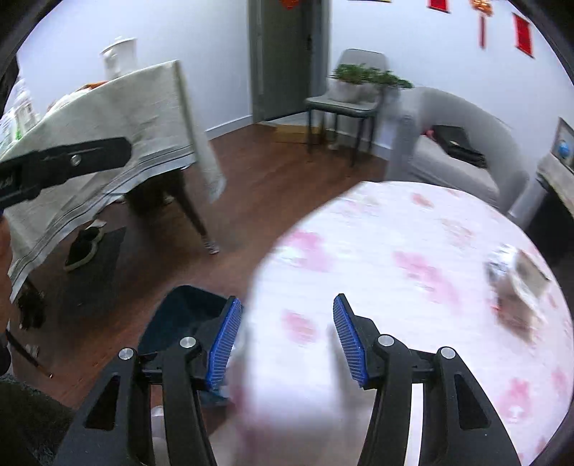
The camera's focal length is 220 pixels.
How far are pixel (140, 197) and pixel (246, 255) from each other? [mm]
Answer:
722 millimetres
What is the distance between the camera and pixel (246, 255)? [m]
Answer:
0.872 metres
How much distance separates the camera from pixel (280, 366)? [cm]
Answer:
12.8 centimetres
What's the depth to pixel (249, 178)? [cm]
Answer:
127.7 centimetres
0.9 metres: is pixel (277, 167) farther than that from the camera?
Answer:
yes
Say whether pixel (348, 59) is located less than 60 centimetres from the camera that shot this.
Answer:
no
